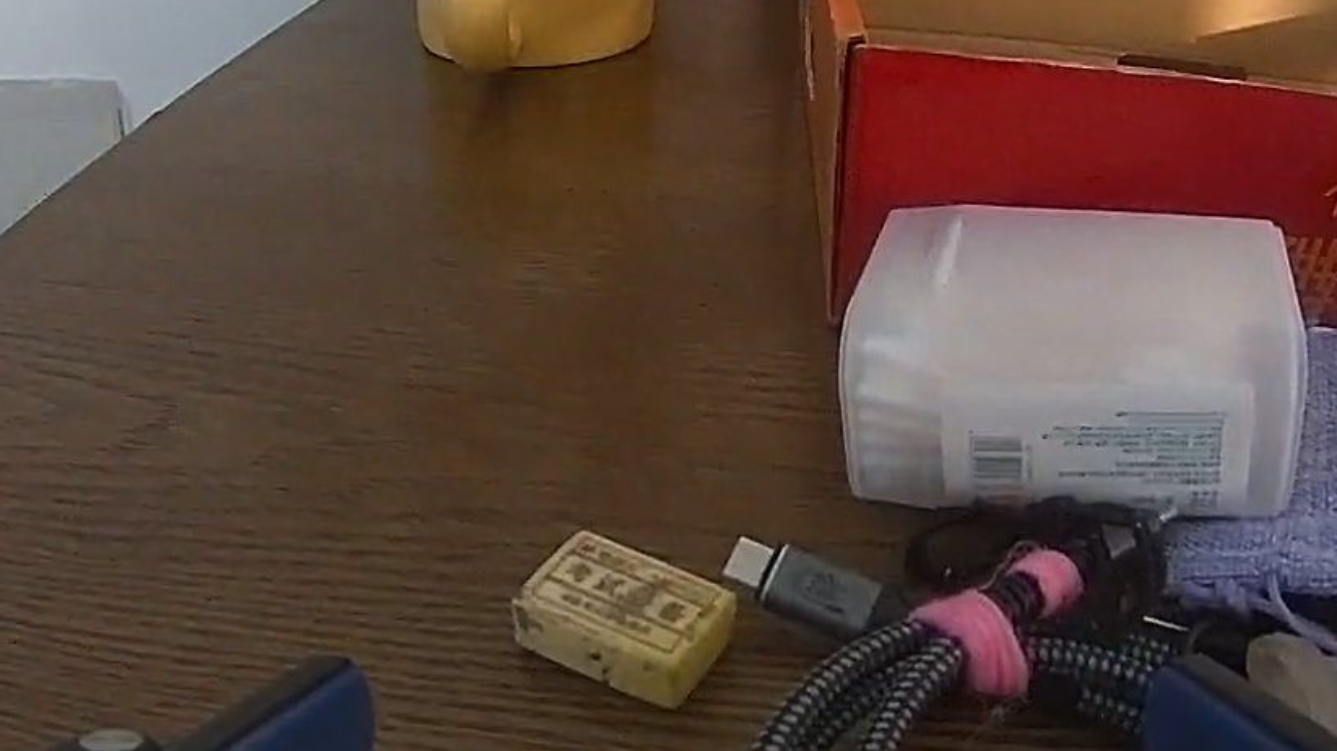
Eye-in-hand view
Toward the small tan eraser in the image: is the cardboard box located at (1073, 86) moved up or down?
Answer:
Down.
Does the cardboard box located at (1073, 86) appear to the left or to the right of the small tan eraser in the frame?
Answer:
Right.
